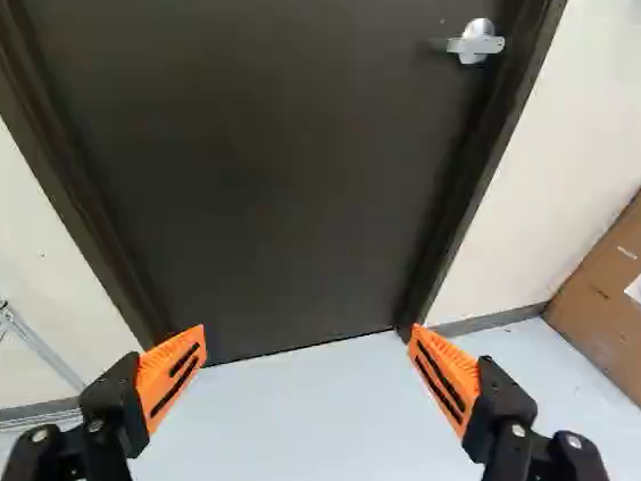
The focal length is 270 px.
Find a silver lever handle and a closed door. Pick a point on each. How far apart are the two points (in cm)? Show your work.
Silver lever handle: at (476, 41), depth ≈ 50.4 cm
Closed door: at (259, 169), depth ≈ 65.0 cm
Difference across the image ≈ 47.4 cm
Depth difference = 65.0 - 50.4 = 14.6 cm
Total distance = sqrt(difference across the image^2 + depth difference^2) = sqrt(47.4^2 + 14.6^2) = 49.6 cm
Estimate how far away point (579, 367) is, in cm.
107.9
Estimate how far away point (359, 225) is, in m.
0.813
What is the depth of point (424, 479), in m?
0.774
